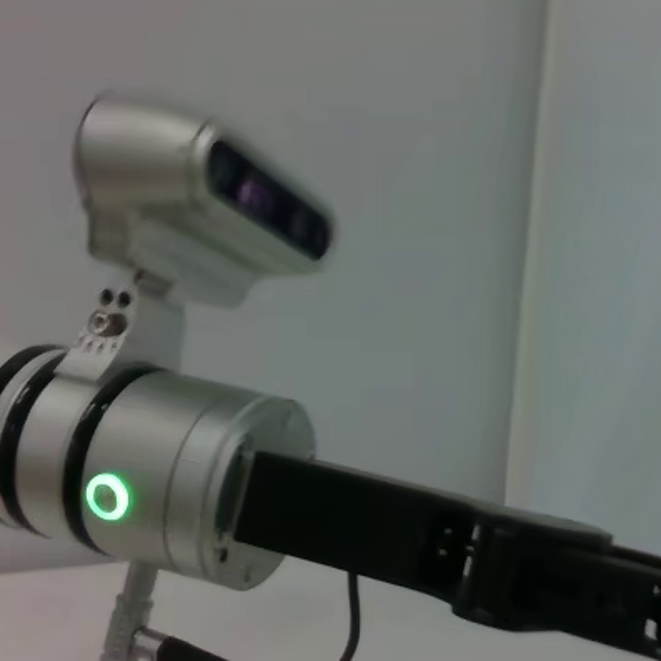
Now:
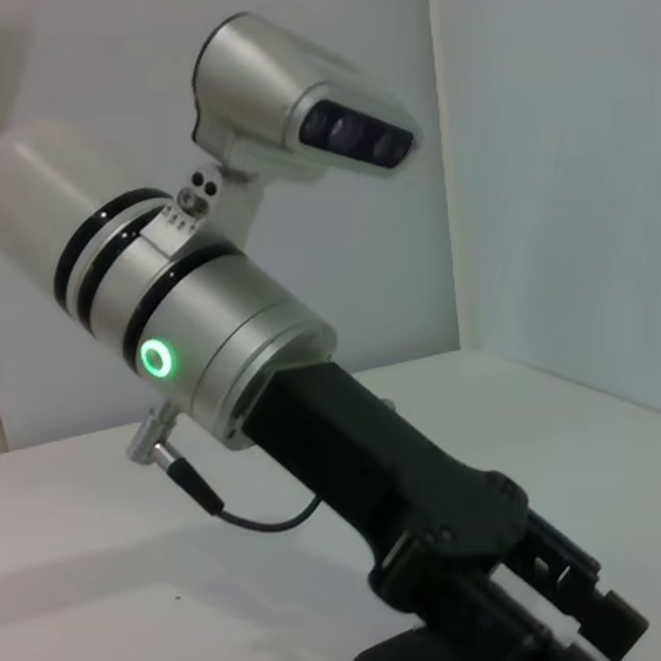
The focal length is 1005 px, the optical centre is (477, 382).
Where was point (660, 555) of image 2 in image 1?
out of view
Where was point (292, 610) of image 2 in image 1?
out of view
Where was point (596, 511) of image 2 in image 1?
out of view
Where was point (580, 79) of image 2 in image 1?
out of view
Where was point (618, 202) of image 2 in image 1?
out of view
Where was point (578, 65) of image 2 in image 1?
out of view
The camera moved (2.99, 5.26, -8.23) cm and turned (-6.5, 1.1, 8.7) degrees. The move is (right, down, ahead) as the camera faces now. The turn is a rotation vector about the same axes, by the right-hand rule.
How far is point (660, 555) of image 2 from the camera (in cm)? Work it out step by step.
Same point in image 1: out of view, so can't triangulate
Depth by eye ≈ 48.7 cm
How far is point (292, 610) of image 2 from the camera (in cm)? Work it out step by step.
Same point in image 1: out of view, so can't triangulate
Depth by eye ≈ 45.6 cm
